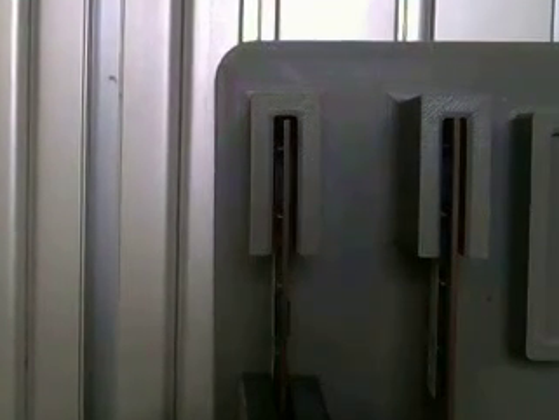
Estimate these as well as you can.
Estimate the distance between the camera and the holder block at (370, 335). 6.7 inches.
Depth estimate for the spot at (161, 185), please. 6.8 inches.
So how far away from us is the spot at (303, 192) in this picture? 5.8 inches.
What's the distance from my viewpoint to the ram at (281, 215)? 6.0 inches.
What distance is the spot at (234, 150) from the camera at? 6.4 inches.
